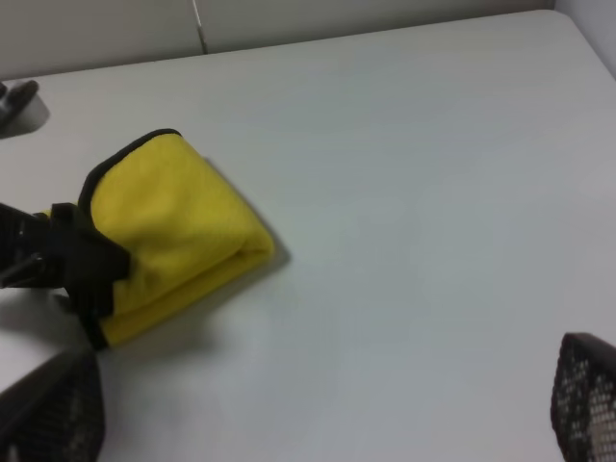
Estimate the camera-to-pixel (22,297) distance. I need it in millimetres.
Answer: 456 millimeters
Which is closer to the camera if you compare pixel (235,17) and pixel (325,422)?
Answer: Pixel (325,422)
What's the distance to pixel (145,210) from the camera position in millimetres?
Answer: 430 millimeters
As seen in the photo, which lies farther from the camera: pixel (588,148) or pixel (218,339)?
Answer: Pixel (588,148)
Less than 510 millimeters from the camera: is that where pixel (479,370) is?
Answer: Yes
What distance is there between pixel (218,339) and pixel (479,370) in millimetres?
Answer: 178 millimeters
